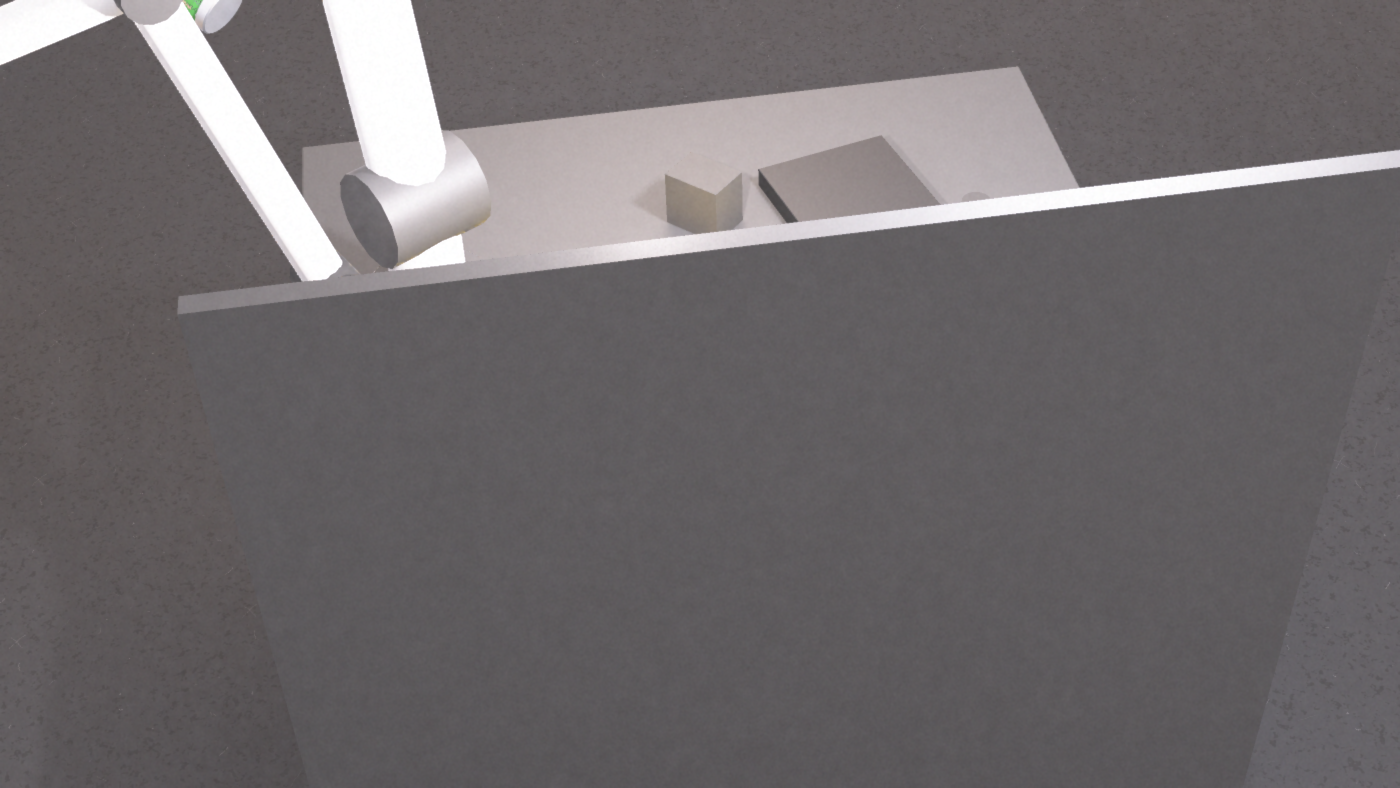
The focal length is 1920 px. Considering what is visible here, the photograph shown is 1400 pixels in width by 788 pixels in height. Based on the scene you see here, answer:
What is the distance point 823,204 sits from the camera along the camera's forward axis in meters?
2.173

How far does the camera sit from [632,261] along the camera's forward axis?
138.2cm

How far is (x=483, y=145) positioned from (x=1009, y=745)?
0.966m

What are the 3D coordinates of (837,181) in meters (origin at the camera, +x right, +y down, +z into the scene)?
(0.157, -0.243, 2.204)

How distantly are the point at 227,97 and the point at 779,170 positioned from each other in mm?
731

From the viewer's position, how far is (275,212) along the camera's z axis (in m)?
1.800

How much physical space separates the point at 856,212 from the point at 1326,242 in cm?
75.4

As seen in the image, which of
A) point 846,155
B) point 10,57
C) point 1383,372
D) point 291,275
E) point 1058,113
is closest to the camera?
point 10,57

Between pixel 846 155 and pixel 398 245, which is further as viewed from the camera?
pixel 846 155

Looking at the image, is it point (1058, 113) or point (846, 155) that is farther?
point (1058, 113)

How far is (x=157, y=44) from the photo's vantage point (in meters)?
1.634

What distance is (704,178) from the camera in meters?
2.141

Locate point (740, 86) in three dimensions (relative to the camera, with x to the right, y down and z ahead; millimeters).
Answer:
(74, -564, 3528)

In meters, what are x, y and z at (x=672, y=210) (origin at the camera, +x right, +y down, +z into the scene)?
(-0.031, -0.208, 2.179)

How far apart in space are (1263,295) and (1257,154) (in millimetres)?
1931

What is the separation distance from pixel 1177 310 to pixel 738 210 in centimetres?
76.7

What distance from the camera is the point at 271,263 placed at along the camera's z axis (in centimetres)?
318.7

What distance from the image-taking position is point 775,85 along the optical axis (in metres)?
3.527

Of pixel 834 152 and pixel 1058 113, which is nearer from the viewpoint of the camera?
pixel 834 152

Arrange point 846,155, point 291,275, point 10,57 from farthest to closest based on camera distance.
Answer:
point 846,155
point 291,275
point 10,57

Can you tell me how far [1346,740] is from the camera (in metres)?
2.424

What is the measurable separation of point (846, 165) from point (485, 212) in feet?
1.505

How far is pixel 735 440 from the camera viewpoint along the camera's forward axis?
1.520m
